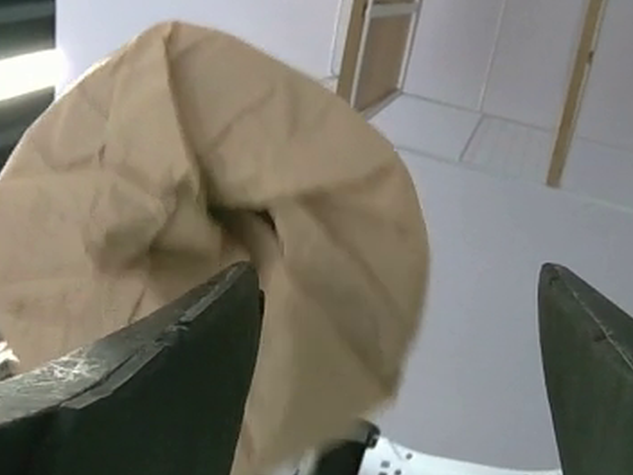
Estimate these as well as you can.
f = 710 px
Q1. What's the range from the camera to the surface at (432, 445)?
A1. ~99.3 cm

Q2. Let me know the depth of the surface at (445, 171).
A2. ~81.2 cm

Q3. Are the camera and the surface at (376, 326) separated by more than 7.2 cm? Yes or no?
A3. Yes

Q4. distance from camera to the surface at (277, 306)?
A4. ~16.2 cm

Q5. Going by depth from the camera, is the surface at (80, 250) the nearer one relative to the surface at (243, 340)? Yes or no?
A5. No

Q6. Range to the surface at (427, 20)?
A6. ~70.0 cm

